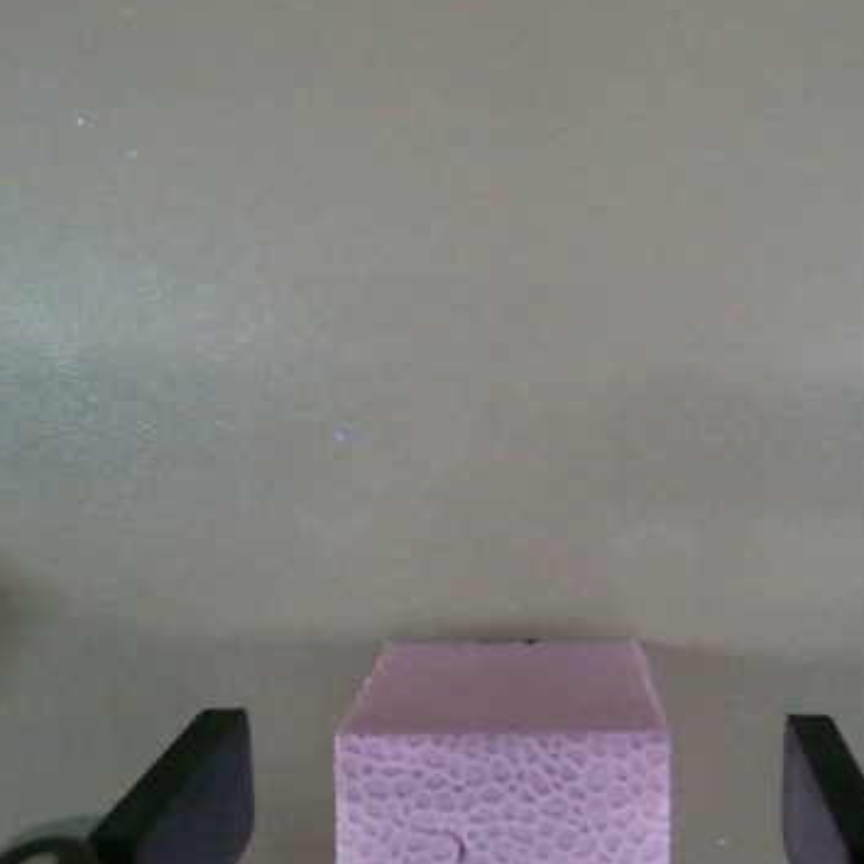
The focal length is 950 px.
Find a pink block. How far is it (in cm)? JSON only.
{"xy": [500, 794], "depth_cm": 16.9}
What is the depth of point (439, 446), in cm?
22.5
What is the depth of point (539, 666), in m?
0.207
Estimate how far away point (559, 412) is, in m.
0.225
